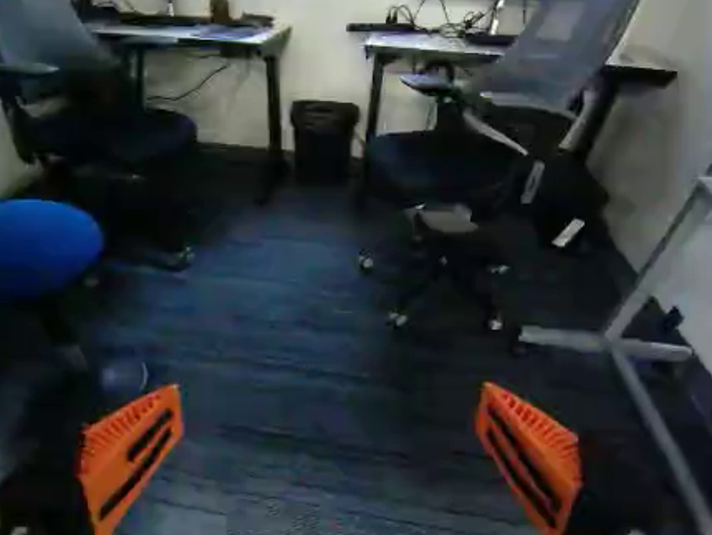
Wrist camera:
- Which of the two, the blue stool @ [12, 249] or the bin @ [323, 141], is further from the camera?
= bin
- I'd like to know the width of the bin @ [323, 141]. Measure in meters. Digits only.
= 0.31
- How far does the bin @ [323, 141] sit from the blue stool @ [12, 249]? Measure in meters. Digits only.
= 1.74
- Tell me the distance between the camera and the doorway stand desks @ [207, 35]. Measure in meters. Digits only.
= 1.70
